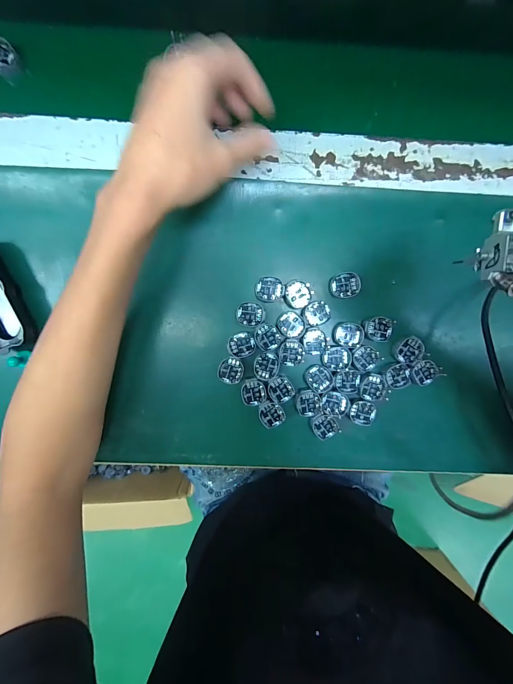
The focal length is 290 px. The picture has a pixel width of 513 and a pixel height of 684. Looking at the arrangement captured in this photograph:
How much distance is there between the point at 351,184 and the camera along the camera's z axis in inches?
11.34

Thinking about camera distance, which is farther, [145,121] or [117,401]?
[117,401]

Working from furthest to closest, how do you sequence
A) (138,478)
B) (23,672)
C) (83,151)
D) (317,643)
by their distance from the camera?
1. (138,478)
2. (83,151)
3. (317,643)
4. (23,672)

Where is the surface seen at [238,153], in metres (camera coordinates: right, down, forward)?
(-0.014, -0.152, 0.232)

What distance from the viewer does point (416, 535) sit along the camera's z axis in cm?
122.3

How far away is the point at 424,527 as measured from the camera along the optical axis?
1.191 m

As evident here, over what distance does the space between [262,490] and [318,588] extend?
204 millimetres

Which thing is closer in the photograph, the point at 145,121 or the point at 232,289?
the point at 145,121

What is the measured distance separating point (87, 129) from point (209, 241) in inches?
6.06

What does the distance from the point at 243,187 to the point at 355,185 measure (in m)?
0.112

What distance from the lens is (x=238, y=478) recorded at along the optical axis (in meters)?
0.495

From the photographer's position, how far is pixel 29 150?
277mm

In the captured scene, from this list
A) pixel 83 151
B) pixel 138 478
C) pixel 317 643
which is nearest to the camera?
pixel 317 643

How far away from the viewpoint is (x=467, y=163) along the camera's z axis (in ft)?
0.947

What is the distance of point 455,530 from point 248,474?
1.072 meters

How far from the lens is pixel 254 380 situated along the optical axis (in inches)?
11.56

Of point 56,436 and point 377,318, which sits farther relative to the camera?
point 377,318

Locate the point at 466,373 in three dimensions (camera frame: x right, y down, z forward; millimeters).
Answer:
(226, 34, 310)

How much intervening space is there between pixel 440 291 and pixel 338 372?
13.7 centimetres

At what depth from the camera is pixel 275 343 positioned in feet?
0.960

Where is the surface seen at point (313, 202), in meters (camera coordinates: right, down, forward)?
(0.057, -0.139, 0.286)

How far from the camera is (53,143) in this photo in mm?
277

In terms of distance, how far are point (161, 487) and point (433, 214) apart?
3.064 ft
